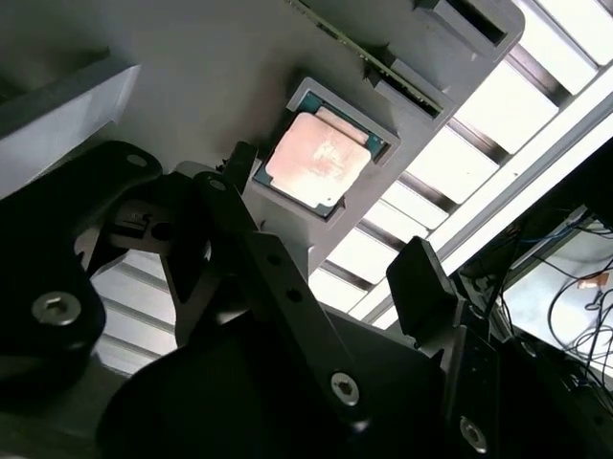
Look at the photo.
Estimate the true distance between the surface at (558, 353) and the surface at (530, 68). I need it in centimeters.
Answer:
About 172cm, straight-line.
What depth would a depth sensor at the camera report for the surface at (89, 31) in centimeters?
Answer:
I'd say 17cm.
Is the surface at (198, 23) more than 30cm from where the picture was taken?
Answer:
no
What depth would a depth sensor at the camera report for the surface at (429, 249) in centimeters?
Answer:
Estimated at 14cm.
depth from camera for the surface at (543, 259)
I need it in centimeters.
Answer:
Approximately 115cm.
